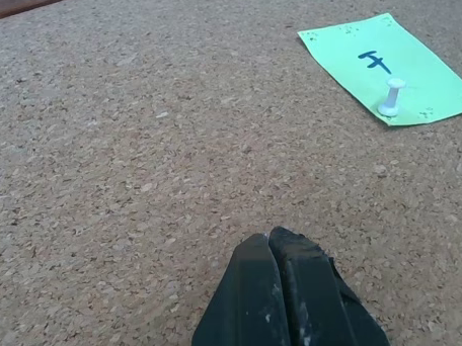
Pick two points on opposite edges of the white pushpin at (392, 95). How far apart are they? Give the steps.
Real span ≈ 1.4 cm
Edges: (386, 115), (398, 78)
Apparent span = √((398 - 386)² + (115 - 78)²) = 39 px
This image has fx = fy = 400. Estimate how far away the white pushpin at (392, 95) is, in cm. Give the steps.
Depth = focal length × real span / apparent span = 400 × 1.4 / 39 = 14.4 cm
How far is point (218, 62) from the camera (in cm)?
17.1
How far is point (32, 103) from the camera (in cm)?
14.6
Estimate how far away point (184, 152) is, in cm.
13.3
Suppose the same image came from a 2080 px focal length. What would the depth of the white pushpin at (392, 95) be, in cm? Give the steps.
Depth = focal length × real span / apparent span = 2080 × 1.4 / 39 = 74.7 cm
